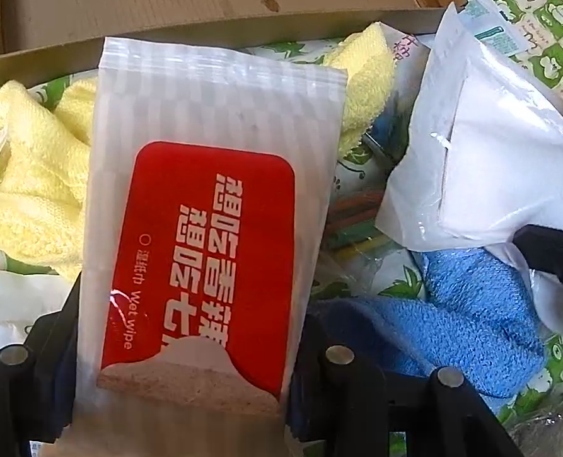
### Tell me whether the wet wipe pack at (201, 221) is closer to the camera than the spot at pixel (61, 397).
no

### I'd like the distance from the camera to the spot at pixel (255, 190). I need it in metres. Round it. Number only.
0.10

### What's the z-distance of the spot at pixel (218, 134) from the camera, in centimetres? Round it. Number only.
10

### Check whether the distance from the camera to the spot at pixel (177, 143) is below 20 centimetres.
yes

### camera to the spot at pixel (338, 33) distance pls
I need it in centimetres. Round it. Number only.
19

